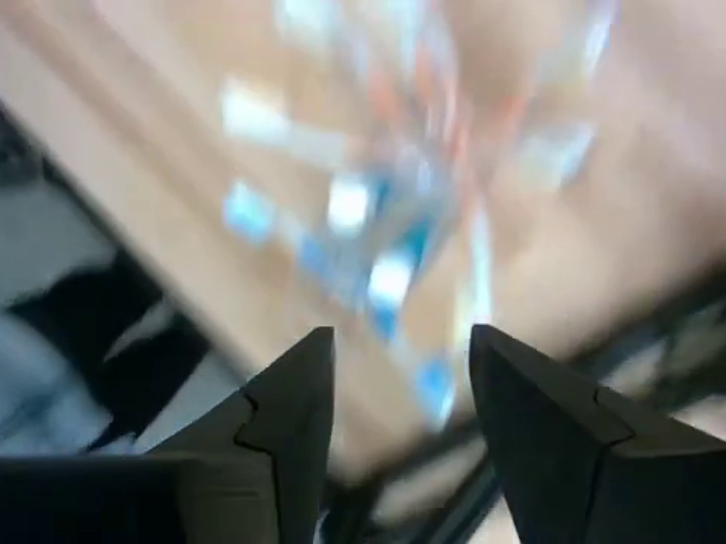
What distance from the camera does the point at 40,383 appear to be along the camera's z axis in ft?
2.193

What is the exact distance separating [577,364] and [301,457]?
12.62 inches

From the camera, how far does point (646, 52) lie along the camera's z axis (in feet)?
0.909

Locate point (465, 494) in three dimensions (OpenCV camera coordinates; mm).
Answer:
(63, 138, 303)

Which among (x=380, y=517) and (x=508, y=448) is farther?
(x=380, y=517)

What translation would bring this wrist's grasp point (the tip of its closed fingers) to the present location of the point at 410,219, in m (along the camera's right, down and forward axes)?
(0.024, -0.056, 0.252)

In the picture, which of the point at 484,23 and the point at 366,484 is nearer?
the point at 484,23

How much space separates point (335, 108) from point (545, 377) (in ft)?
1.007

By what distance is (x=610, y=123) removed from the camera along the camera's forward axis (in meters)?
0.296

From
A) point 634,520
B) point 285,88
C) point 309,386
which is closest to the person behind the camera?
point 634,520

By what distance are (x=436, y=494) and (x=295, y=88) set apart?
1.164 feet

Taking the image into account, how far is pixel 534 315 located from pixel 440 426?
0.134m

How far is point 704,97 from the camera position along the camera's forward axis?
27.6cm

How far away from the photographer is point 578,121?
30.2 cm

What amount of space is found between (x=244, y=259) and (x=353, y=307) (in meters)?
0.104

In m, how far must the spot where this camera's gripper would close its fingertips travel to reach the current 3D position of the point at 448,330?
0.283

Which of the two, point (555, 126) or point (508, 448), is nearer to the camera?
point (508, 448)

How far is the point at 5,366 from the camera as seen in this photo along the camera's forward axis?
2.158 feet

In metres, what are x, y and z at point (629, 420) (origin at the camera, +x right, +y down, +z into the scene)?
(0.035, 0.020, 0.065)

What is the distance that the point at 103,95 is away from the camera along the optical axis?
1.351 feet

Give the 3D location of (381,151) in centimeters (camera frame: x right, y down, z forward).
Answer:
(1.4, -8.6, 35.0)

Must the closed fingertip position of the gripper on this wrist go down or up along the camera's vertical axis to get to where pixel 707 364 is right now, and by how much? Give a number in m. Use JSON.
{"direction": "down", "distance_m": 0.043}

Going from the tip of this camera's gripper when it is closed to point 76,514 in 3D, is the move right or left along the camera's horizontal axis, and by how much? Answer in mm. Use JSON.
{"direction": "left", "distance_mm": 31}

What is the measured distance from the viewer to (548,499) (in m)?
0.074

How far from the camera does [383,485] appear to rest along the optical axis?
44.6 centimetres

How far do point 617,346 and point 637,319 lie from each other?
0.025 metres

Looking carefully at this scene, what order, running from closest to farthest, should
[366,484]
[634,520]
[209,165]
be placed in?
[634,520] → [209,165] → [366,484]
